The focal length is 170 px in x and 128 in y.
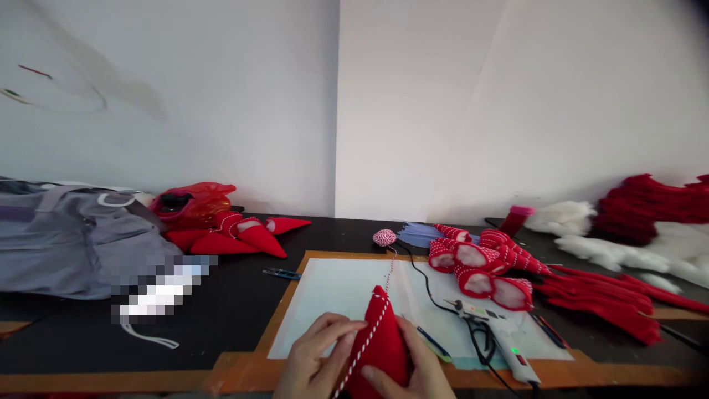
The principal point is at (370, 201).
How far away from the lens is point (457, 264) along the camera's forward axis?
493 millimetres

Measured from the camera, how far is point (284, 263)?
1.571 ft

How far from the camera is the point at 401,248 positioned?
23.46 inches

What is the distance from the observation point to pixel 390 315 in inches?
9.04

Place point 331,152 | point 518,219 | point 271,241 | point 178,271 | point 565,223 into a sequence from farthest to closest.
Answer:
point 565,223 → point 518,219 → point 331,152 → point 271,241 → point 178,271

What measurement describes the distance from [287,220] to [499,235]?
0.764 metres

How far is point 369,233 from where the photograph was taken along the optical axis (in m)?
0.715

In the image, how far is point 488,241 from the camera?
610 millimetres

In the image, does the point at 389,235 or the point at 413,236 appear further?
the point at 413,236

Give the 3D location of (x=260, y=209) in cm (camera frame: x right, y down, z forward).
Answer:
(-51.7, 5.2, 81.3)

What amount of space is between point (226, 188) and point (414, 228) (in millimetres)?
793

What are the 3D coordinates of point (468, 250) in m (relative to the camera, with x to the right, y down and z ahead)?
(0.258, 0.169, 0.454)

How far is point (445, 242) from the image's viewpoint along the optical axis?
23.04 inches

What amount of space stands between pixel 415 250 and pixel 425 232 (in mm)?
145

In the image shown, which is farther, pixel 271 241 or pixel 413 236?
pixel 413 236

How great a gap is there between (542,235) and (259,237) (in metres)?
1.212

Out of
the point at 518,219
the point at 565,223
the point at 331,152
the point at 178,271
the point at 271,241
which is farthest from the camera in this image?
the point at 565,223

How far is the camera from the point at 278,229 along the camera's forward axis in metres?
0.582

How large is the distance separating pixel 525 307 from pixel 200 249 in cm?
78.8

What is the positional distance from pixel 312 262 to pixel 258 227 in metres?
0.240

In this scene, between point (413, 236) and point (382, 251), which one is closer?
point (382, 251)

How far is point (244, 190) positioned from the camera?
0.766 meters

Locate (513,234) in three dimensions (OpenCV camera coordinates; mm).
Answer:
(627, 189, 759)
